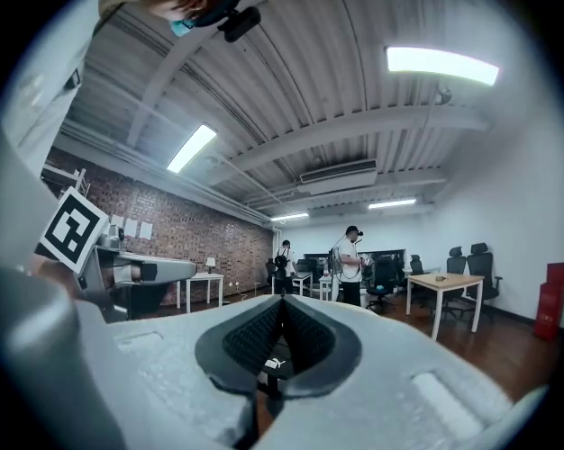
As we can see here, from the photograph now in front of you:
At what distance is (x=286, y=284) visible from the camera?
289.4 centimetres

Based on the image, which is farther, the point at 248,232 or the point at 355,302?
the point at 248,232

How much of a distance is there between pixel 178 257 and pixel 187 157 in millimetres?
2047

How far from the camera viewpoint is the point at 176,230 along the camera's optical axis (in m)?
2.440

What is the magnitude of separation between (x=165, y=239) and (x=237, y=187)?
2059 millimetres

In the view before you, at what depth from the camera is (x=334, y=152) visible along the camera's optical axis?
2209mm

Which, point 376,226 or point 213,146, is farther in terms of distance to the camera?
point 376,226

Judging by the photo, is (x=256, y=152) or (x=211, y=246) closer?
(x=256, y=152)

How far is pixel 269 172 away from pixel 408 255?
472.6 centimetres

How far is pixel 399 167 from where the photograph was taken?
2309 mm

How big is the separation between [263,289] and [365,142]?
196.42 inches

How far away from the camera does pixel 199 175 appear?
2.867m

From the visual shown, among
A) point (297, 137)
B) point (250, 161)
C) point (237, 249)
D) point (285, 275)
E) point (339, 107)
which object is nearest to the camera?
point (339, 107)

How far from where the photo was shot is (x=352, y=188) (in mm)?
2842

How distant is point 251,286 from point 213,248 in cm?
194.3

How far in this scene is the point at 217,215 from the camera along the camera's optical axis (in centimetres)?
343.6

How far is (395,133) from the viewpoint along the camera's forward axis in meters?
1.546

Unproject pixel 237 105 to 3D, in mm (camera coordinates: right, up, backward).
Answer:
(-588, 1559, -1402)

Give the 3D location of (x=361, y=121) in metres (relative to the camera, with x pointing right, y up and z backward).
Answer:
(1.015, 1.334, -1.349)

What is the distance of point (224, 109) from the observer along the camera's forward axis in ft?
4.608

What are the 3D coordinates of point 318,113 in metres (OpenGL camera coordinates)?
(0.485, 1.510, -1.509)

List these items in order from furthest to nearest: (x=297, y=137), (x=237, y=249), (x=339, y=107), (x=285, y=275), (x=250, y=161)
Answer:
(x=237, y=249) → (x=285, y=275) → (x=250, y=161) → (x=297, y=137) → (x=339, y=107)

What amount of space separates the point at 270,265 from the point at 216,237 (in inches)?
77.57
